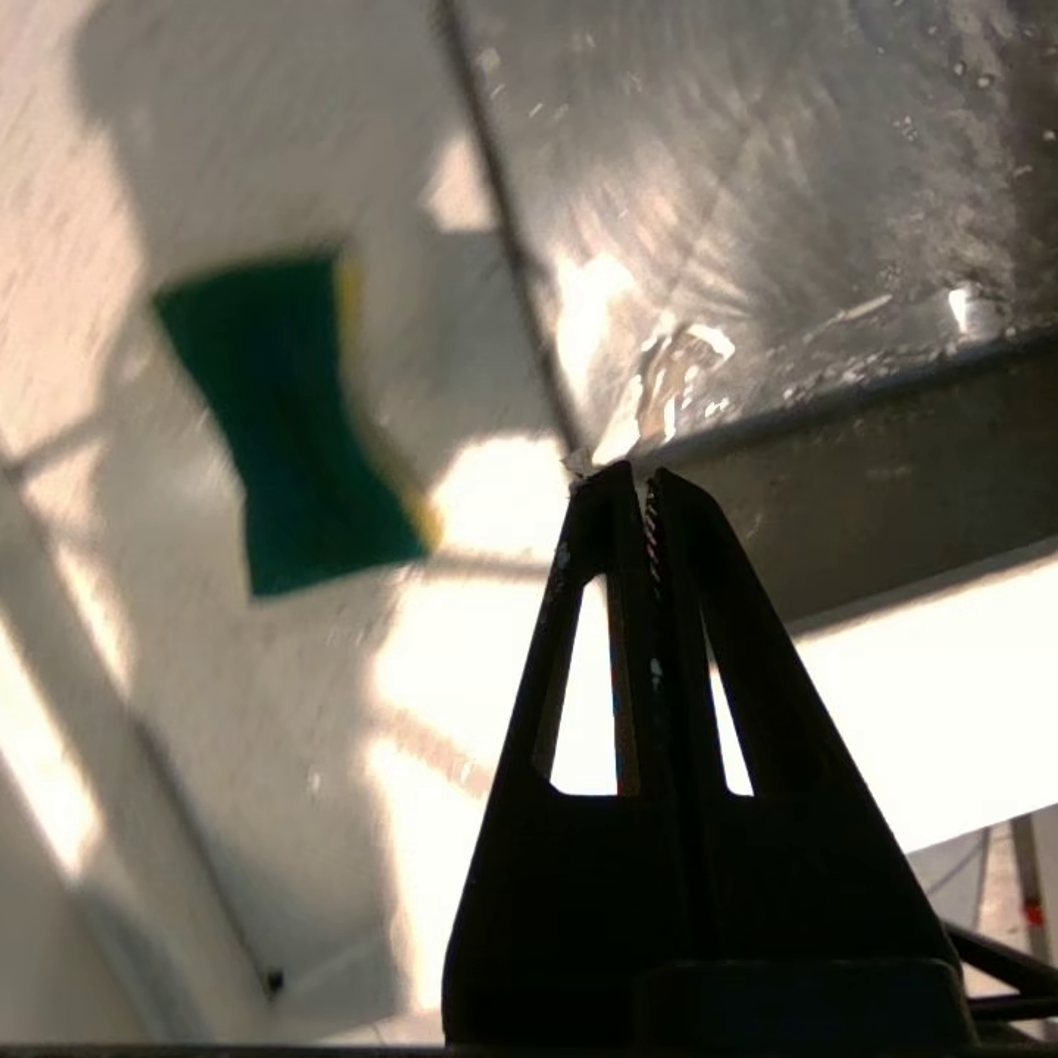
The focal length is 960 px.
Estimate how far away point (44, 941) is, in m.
0.26
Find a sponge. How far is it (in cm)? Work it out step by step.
Position in the image: (254, 318)
Edges: (241, 263), (343, 574)
Apparent span = √((343 - 241)² + (574 - 263)²) = 327 px
True span ≈ 9.7 cm
Distance from the camera = focal length × true span / apparent span = 960 × 9.7 / 327 = 28.5 cm
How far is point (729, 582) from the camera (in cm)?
11.3
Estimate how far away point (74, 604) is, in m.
0.30
